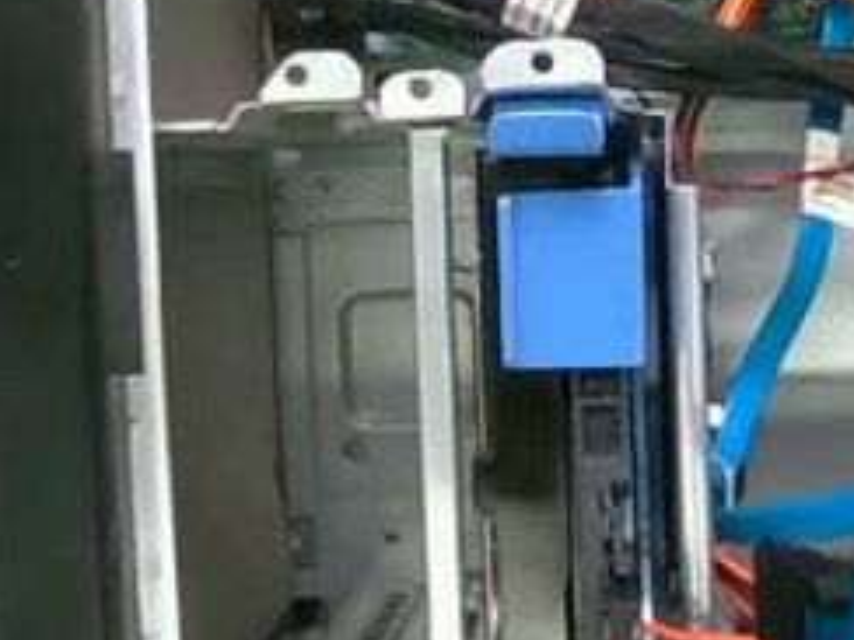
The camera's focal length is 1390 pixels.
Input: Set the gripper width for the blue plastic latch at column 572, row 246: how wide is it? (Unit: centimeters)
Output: Close to 2.1 centimeters.
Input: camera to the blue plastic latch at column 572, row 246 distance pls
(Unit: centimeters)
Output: 20.4 centimeters, roughly.
